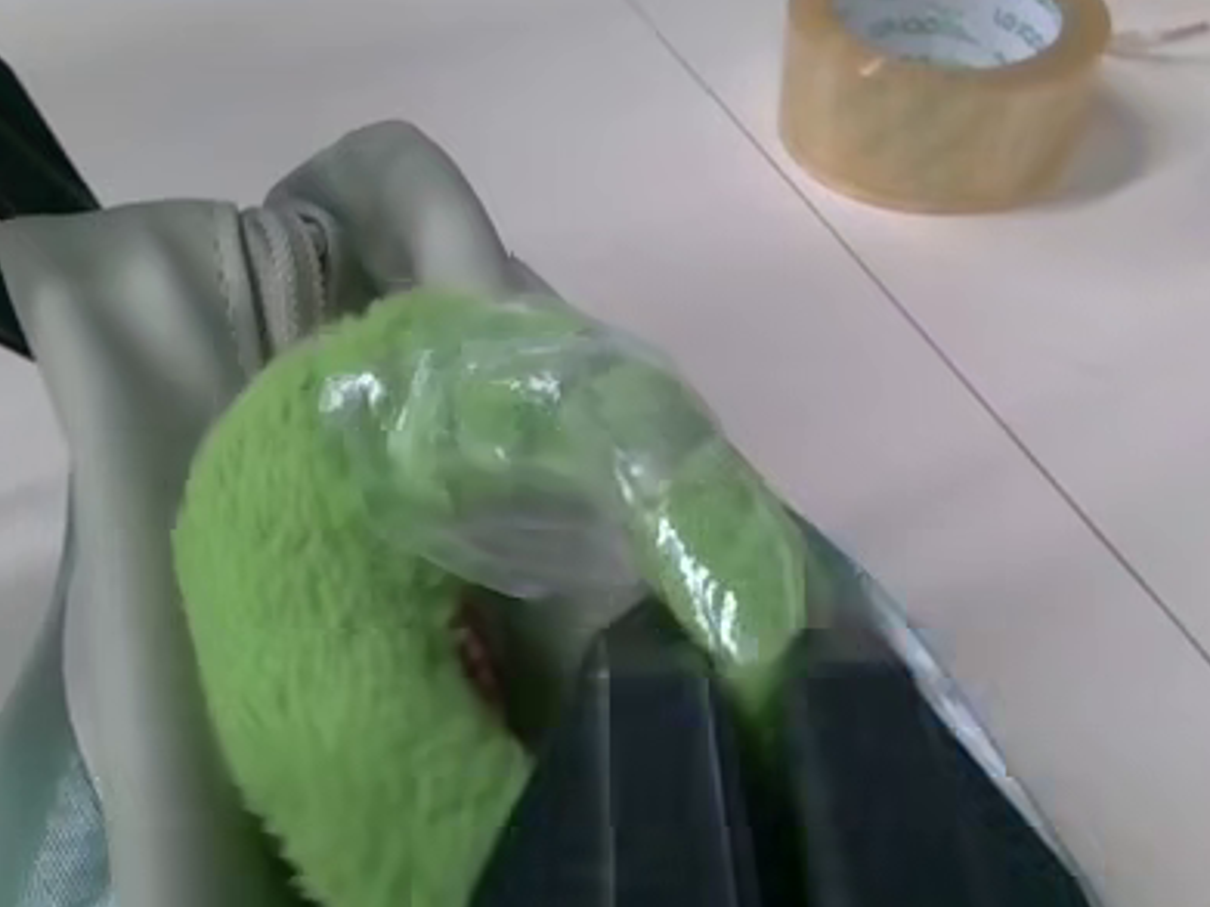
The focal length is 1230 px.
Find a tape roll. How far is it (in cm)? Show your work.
Pixel: (902, 29)
Opposite edges: (787, 60), (1092, 89)
Span in the image = sqrt((1092 - 787)^2 + (89 - 60)^2) = 306 px
Physical span: about 9.7 cm
Depth = focal length * physical span / span in the image = 1230 * 9.7 / 306 = 39.0 cm
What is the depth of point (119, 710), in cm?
9.9
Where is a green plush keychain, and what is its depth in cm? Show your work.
Pixel: (440, 416)
Opposite edges: (247, 807), (668, 374)
Span in the image = sqrt((668 - 247)^2 + (807 - 374)^2) = 604 px
Physical span: about 4.7 cm
Depth = focal length * physical span / span in the image = 1230 * 4.7 / 604 = 9.6 cm
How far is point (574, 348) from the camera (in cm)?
9.9
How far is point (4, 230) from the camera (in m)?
0.142
